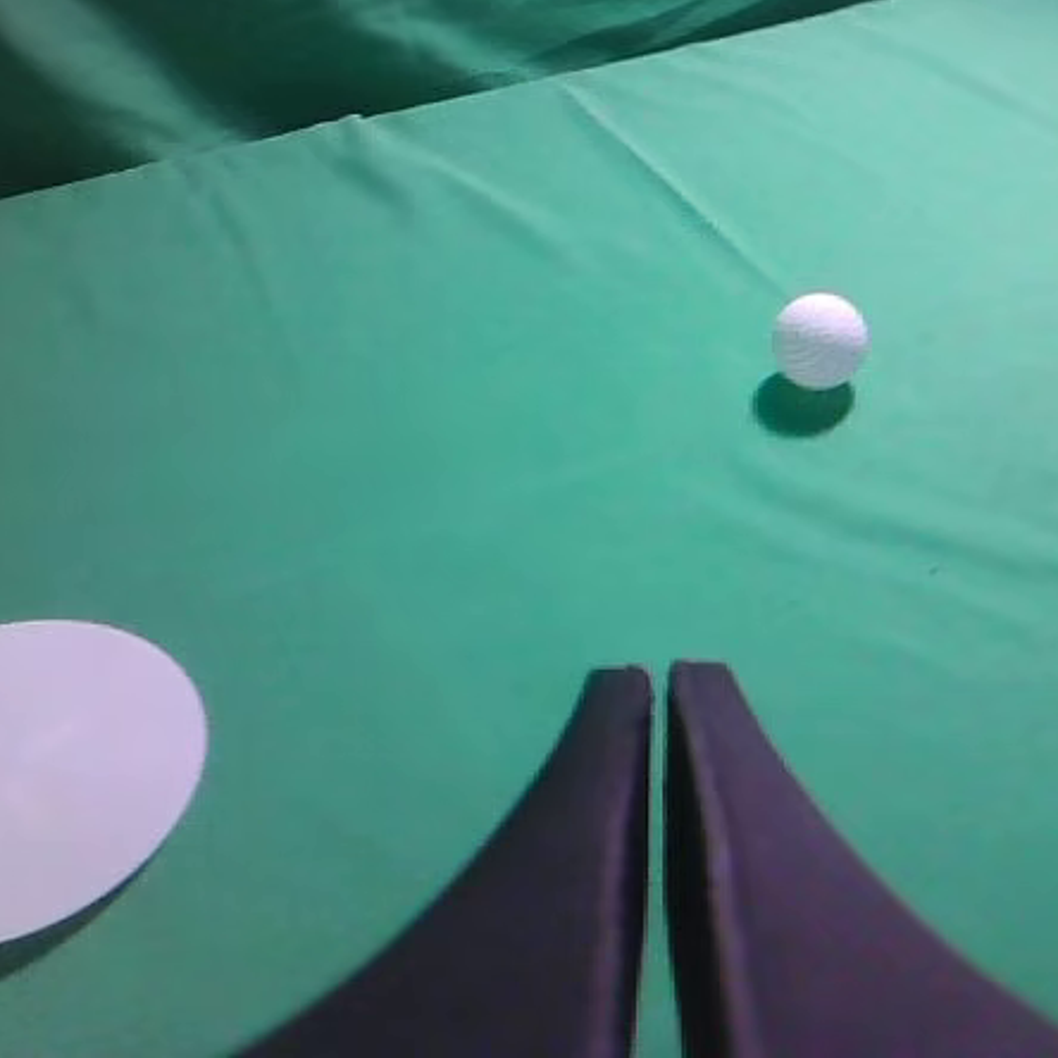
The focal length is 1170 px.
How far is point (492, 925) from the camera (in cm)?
7.3
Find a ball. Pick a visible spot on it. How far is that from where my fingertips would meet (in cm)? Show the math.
Where the fingertips would meet: at (665, 755), depth ≈ 12.0 cm
Ball: at (820, 341), depth ≈ 47.7 cm
Ahead = object depth - fingertip depth = 47.7 - 12.0 = 35.7 cm
Right of the fingertips ≈ 7.0 cm
Down from the fingertips ≈ -7.4 cm
Straight-line distance = sqrt(ahead^2 + right^2 + down^2) = sqrt(35.7^2 + 7.0^2 + (-7.4)^2) = 37.1 cm
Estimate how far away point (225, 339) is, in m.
0.547
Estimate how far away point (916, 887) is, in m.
0.331
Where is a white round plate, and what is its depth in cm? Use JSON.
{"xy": [41, 742], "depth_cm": 37.2}
